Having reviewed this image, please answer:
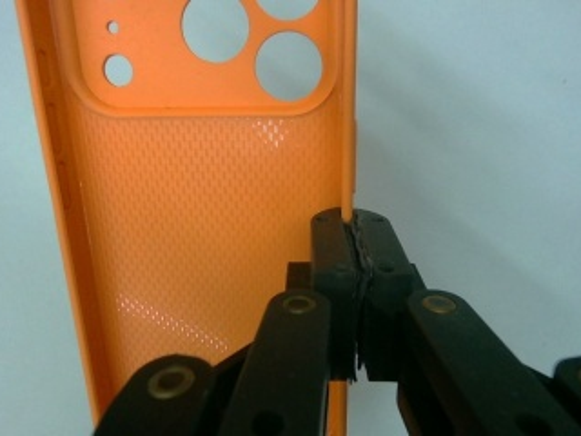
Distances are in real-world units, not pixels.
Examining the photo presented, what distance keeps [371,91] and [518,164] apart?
0.228 ft

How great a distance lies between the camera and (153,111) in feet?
0.283

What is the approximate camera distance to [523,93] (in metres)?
0.161

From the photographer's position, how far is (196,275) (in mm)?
96

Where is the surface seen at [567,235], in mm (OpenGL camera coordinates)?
(114, -7, -155)

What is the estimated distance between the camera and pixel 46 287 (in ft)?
0.614

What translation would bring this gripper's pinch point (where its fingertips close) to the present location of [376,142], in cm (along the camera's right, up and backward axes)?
(2.2, 3.9, -5.7)

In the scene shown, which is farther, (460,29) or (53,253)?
(53,253)

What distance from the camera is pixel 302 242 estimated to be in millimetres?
91

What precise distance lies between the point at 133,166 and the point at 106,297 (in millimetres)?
35

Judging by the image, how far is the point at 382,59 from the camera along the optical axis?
0.171 m

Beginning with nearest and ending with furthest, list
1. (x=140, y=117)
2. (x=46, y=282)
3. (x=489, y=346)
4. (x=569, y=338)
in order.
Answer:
1. (x=489, y=346)
2. (x=140, y=117)
3. (x=569, y=338)
4. (x=46, y=282)

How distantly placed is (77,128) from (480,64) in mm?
156

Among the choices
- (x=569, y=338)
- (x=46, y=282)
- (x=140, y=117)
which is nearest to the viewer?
(x=140, y=117)

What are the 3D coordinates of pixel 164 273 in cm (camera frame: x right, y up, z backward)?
(-3.0, -1.3, -9.7)

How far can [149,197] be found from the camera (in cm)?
9.1

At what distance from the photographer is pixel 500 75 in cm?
16.3

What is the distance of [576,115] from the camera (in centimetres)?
15.7

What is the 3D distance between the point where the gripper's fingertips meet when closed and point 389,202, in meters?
0.063

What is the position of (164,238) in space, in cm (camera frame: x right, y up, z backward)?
(-2.9, -0.5, -9.4)

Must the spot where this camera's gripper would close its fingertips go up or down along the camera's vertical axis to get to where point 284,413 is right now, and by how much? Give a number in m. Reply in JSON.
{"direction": "down", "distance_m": 0.017}

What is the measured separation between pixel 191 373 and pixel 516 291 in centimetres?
14.6

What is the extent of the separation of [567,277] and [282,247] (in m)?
0.132

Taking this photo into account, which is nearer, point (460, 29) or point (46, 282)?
point (460, 29)

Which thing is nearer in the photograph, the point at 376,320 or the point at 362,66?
the point at 376,320

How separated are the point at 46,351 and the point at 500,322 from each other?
7.89 inches

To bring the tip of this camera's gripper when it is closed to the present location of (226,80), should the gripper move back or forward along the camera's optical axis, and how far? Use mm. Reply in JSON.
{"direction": "back", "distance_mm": 27}
